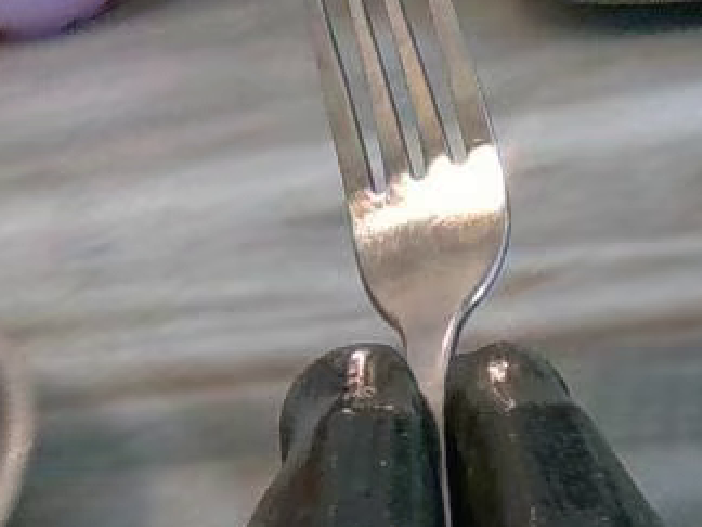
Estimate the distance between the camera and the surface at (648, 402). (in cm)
18.0 cm.
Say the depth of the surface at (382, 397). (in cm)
8.4 cm.
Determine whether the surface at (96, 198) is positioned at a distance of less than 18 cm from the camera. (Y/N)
N.
